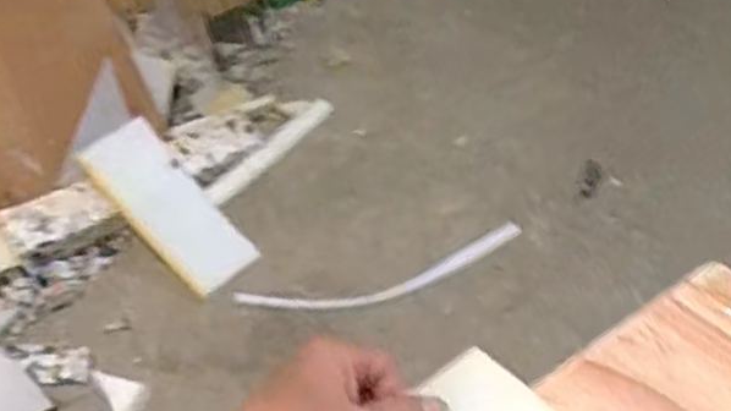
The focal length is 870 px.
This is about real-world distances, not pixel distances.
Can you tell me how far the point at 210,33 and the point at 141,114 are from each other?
0.733 ft

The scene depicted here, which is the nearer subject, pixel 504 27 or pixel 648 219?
pixel 648 219

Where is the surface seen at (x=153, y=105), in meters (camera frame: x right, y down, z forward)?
(-0.268, -0.126, 1.103)

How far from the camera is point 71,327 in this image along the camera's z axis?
93.7cm

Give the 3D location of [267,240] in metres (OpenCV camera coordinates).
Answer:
(-0.114, 0.041, 1.013)

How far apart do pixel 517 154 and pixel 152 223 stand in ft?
1.482

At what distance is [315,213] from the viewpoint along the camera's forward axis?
1.044 meters

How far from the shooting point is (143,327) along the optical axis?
0.937m

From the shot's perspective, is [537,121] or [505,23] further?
[505,23]

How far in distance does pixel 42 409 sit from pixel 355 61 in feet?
2.191

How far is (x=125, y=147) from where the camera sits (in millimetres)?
1031

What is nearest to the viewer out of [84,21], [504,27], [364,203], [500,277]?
[500,277]

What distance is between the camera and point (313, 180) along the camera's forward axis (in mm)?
1076

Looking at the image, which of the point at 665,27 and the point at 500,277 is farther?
the point at 665,27

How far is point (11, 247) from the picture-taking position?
0.961 meters

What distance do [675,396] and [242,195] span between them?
2.286 ft

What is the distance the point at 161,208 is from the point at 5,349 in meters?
0.234

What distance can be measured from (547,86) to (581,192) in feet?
0.820

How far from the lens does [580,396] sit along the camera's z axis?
1.443 feet

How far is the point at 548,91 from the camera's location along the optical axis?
3.949 feet

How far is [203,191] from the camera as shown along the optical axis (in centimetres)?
107.0

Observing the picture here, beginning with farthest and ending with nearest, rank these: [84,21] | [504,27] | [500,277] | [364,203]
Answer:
[504,27] > [84,21] > [364,203] > [500,277]

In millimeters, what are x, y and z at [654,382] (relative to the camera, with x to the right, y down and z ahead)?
(149, 91, 449)
